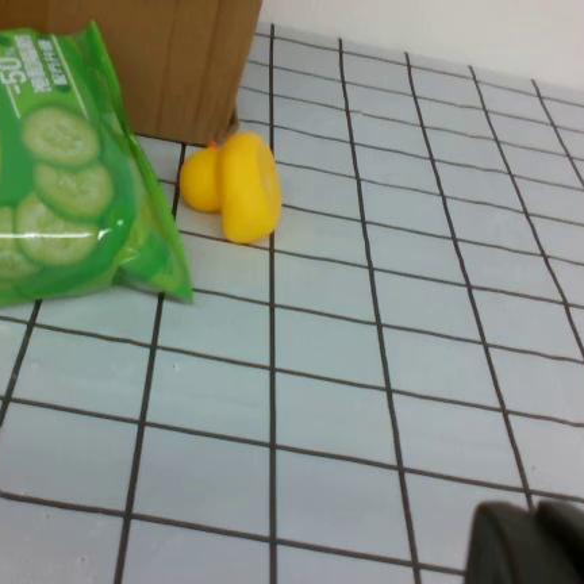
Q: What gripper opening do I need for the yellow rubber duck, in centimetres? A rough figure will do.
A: about 4 cm
